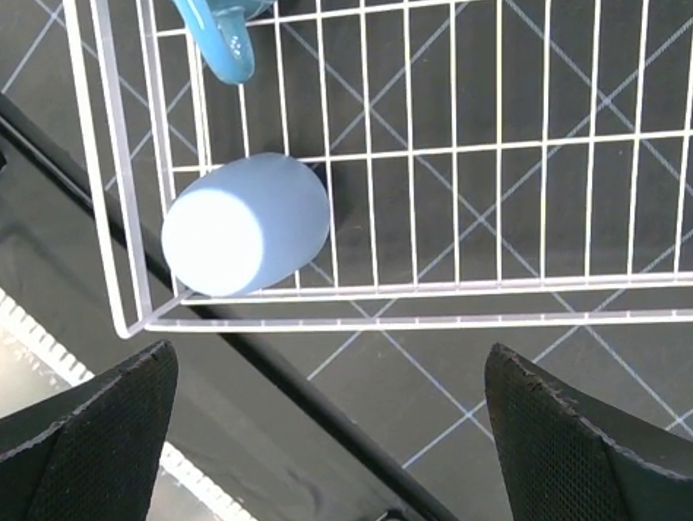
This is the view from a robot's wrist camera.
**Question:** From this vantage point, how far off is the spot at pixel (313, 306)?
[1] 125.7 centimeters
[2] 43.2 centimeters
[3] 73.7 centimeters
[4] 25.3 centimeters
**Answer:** 2

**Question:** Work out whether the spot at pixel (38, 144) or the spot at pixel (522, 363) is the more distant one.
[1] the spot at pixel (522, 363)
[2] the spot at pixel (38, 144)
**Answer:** 2

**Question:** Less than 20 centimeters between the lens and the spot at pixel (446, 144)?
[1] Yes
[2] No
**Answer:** 2

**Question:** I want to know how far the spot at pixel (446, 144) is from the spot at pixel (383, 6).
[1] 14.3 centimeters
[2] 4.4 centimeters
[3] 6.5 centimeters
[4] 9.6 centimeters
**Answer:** 4

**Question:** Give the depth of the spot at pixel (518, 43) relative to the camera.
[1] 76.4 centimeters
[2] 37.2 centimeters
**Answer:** 2

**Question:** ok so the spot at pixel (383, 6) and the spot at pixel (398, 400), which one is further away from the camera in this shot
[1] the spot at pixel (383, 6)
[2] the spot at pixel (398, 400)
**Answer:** 2

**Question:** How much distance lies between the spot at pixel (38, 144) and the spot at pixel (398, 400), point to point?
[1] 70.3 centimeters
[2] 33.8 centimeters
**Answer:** 2

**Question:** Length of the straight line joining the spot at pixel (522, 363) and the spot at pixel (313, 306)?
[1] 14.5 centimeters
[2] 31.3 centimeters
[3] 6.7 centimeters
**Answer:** 2

